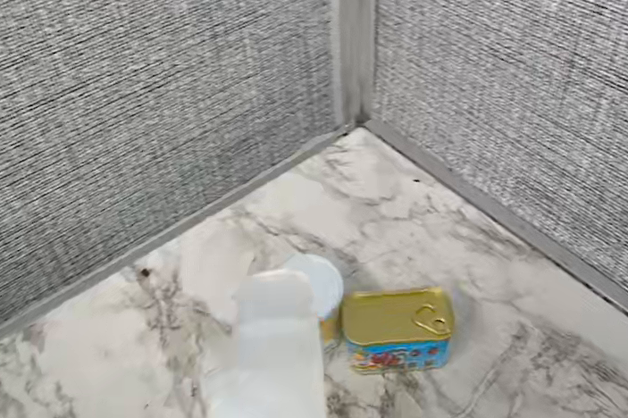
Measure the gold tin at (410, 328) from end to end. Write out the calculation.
Actual size ~ 10.0 cm
Endpoints: (342, 334), (454, 325)
Apparent size = sqrt((454 - 342)**2 + (334 - 325)**2) = 112 px
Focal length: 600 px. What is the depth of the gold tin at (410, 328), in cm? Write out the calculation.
Depth = focal length * actual size / apparent size = 600 * 10.0 / 112 = 53.6 cm
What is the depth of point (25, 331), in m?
0.626
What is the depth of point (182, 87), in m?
0.689
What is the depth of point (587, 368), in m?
0.552
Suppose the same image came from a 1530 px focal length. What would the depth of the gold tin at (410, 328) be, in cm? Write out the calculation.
Depth = focal length * actual size / apparent size = 1530 * 10.0 / 112 = 136.6 cm
